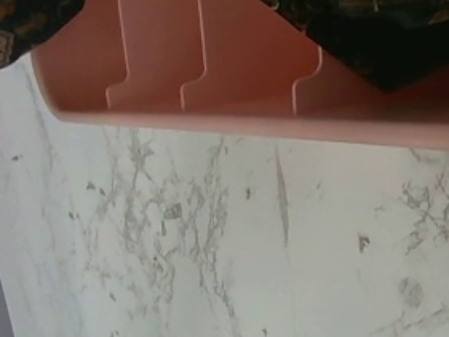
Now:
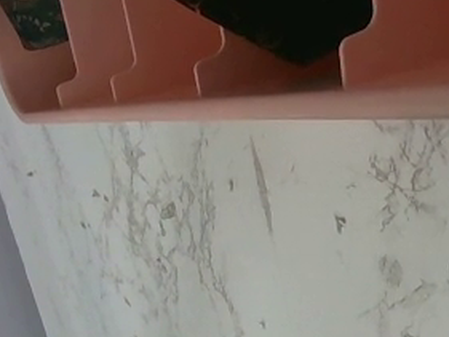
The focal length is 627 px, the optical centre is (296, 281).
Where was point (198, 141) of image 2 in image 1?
[217, 148]
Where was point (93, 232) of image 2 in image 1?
[82, 223]
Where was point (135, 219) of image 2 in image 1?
[132, 216]
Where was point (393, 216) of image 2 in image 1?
[421, 242]
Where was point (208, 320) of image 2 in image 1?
[203, 322]
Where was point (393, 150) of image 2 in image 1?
[429, 181]
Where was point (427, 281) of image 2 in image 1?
[448, 307]
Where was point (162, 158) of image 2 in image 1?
[172, 160]
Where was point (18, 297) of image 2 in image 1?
out of view
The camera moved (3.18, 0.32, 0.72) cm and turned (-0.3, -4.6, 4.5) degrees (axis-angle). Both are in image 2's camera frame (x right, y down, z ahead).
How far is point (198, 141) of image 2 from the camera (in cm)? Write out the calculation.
Same point in image 1: (217, 148)
Lens distortion: small
Corrected for the turn = (217, 148) rotated by (0.3, 4.6, -4.5) degrees = (257, 150)
Disparity in x = 257 − 198 = 59 px
Pixels from centre = 257 − 296 = -39 px
Depth = (focal length × move right − pixels from centre × move ahead) / disparity = (627 × 3.18 − (-39) × 0.72) / 59 = (1993.86 − (-28.08)) / 59 = 2021.94 / 59 = 34.3 cm
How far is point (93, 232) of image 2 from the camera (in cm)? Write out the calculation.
Same point in image 1: (82, 223)
Lens distortion: small
Corrected for the turn = (82, 223) rotated by (0.3, 4.6, -4.5) degrees = (133, 236)
Disparity in x = 133 − 93 = 40 px
Pixels from centre = 133 − 296 = -163 px
Depth = (focal length × move right − pixels from centre × move ahead) / disparity = (627 × 3.18 − (-163) × 0.72) / 40 = (1993.86 − (-117.36)) / 40 = 2111.22 / 40 = 52.8 cm
